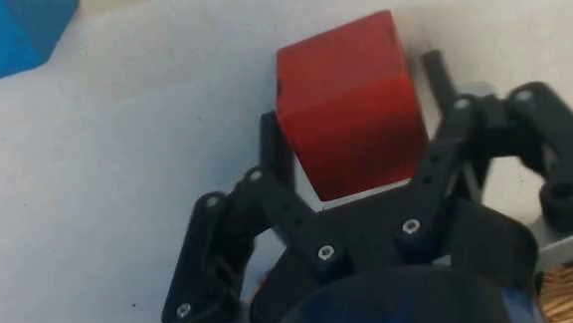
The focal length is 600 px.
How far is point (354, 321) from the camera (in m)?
0.115
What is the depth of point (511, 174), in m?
0.302
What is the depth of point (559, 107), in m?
0.168
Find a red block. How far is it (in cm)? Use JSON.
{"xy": [348, 111], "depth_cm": 21.2}
